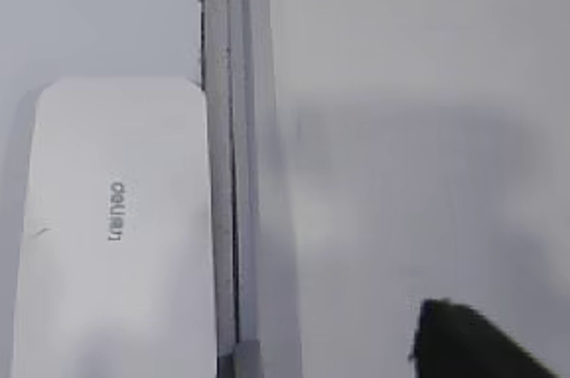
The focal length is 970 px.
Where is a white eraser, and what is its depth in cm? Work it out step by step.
Position in the image: (117, 249)
Endpoints: (18, 254), (213, 254)
Apparent size = 213 − 18 = 195 px
Actual size ≈ 6.2 cm
Depth = focal length × actual size ÷ apparent size = 970 × 6.2 ÷ 195 = 30.8 cm
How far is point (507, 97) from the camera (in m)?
0.384
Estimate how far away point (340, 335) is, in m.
0.320
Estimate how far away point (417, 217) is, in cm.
34.9
